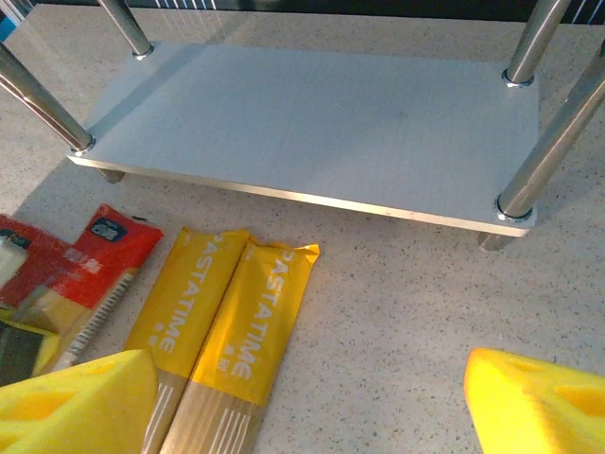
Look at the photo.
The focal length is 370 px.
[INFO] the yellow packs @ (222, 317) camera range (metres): 0.349
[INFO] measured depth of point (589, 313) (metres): 0.331
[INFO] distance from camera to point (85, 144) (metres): 0.418
